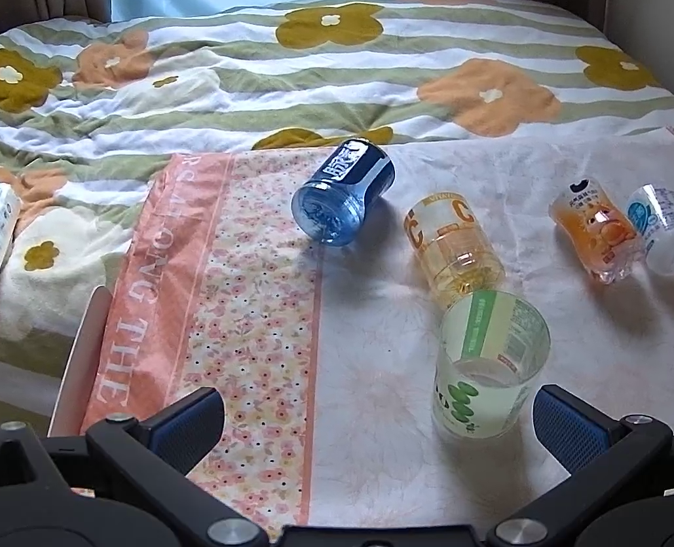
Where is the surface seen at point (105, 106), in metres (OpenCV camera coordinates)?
(-0.548, -0.388, 1.004)

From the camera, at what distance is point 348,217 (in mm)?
413

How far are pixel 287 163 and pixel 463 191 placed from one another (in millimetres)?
188

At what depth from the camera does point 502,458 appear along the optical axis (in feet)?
1.01

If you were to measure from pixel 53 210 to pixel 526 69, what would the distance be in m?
1.01

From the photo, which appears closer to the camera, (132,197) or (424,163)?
(424,163)

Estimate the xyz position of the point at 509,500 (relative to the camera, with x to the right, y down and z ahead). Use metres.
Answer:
(0.114, 0.153, 0.288)

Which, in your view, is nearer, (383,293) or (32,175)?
(383,293)

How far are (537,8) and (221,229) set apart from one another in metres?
1.26

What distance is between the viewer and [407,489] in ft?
0.99

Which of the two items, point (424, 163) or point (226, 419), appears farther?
point (424, 163)

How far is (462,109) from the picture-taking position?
0.87m

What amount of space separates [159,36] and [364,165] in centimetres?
100.7

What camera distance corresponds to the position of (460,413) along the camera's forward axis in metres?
0.28

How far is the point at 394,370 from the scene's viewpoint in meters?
0.36

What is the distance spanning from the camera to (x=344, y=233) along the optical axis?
424 millimetres

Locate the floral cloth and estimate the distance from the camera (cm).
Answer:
(361,349), 37.3 cm

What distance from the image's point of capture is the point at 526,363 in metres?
0.24

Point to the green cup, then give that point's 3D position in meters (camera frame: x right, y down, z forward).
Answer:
(488,365), at (0.079, 0.049, 0.245)

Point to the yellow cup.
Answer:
(453,252)
